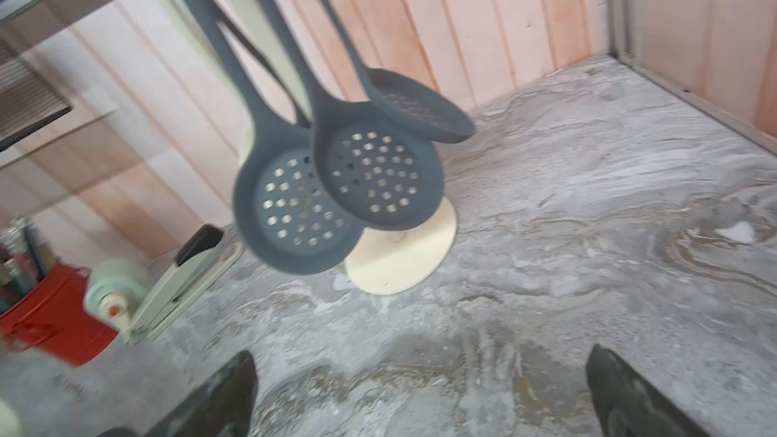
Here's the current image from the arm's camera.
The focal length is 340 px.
how far is the hand from the mint-handled utensil at pixel <377, 164> at the finger tips
(in centimeters)
17.7

The mint-handled skimmer at pixel <299, 232>: nearer than 8.4 cm to the end effector's fingertips? Write 1 for yes and 0 for no.
0

